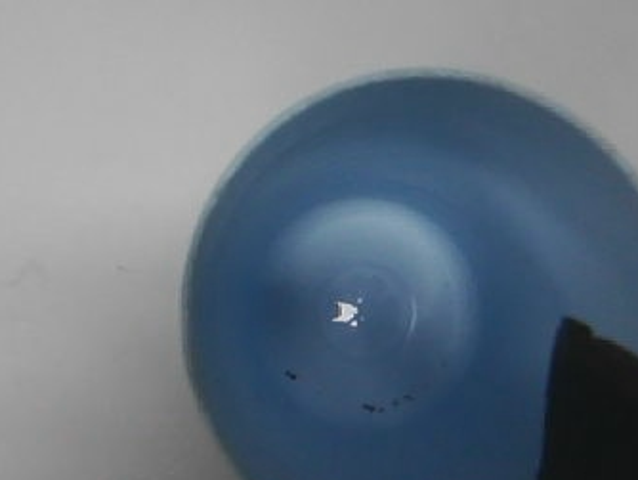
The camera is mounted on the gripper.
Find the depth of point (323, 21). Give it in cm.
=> 22.5
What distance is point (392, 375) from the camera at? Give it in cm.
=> 22.0
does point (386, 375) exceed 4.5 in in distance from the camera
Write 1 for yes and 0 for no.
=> 1
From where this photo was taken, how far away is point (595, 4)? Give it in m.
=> 0.232
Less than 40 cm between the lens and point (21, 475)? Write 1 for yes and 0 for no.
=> 1
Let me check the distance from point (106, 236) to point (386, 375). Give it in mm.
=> 73
